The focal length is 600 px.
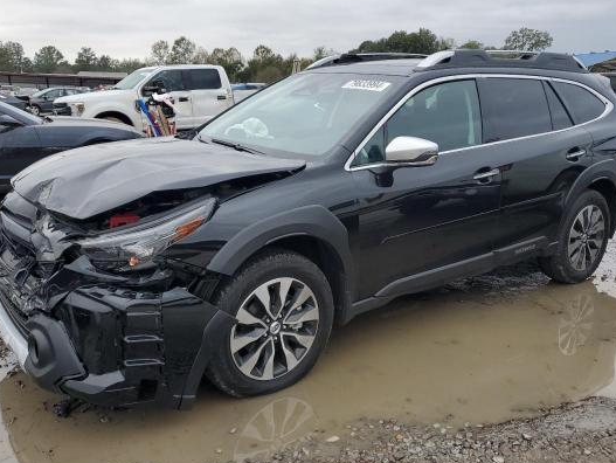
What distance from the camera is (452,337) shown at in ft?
13.5

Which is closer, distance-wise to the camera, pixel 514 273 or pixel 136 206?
pixel 136 206

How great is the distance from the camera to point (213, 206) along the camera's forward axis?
114 inches

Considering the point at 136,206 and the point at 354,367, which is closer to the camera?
the point at 136,206

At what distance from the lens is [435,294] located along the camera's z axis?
489 centimetres

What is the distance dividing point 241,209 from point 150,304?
63cm

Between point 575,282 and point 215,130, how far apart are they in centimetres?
322

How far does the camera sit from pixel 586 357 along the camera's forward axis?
387 centimetres

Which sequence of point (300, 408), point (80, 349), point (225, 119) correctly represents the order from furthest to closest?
point (225, 119) > point (300, 408) > point (80, 349)

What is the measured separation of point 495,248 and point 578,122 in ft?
4.60

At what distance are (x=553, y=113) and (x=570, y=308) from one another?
1.50 metres

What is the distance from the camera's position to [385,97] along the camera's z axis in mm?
3673

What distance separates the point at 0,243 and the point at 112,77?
183 ft

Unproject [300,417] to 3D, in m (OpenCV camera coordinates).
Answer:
(-0.04, 0.95, 3.08)

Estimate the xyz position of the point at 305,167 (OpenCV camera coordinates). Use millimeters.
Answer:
(-12, -345, 3278)

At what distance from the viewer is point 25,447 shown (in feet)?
9.21

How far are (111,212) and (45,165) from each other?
1090mm

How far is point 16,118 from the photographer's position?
26.0 feet

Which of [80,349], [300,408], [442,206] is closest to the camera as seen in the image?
[80,349]

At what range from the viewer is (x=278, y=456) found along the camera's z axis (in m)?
2.77

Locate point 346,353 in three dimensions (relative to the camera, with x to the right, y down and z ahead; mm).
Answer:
(245, 775, 3826)

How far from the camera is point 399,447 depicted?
287 centimetres

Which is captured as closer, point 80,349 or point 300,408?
point 80,349
